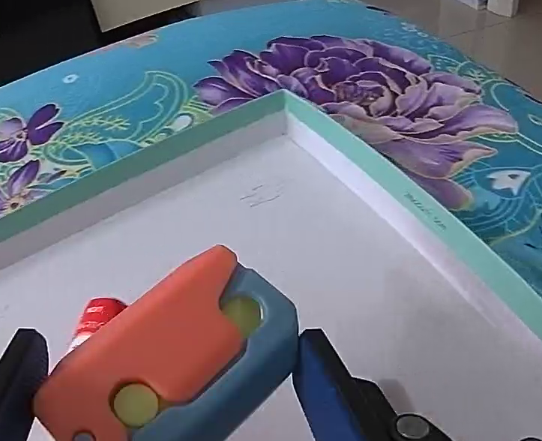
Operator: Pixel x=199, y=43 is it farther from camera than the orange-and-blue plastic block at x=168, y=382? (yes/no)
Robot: yes
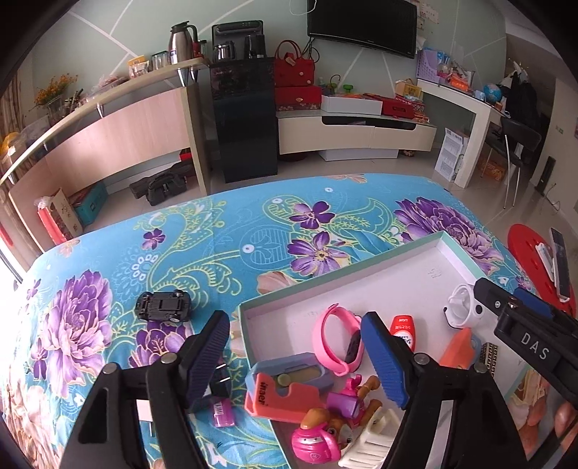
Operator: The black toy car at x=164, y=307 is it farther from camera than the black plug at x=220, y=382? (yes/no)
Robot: yes
